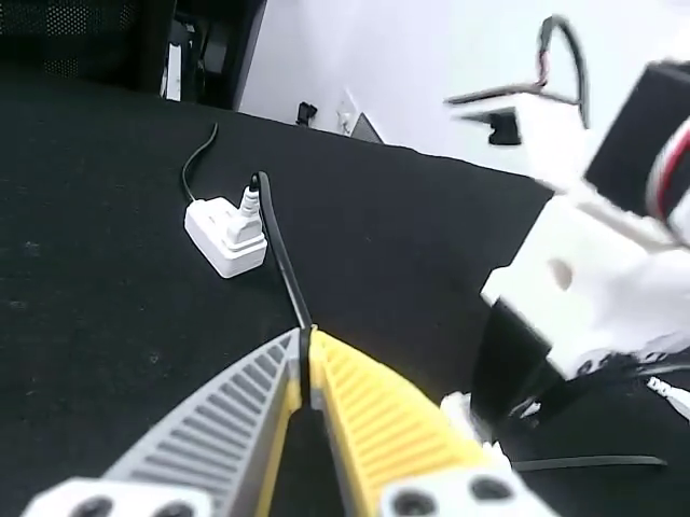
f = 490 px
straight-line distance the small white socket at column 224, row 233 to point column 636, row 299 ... 19.9 centimeters
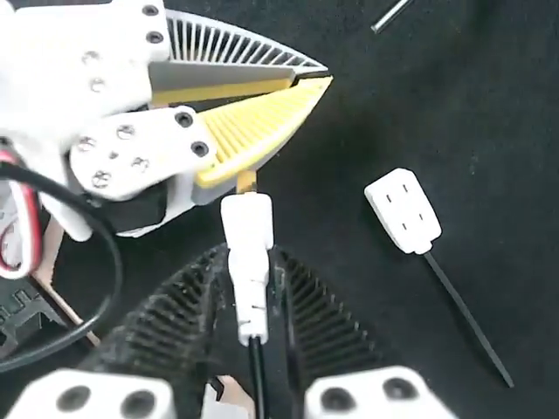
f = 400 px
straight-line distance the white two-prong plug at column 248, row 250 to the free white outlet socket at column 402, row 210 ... 15.0 centimeters
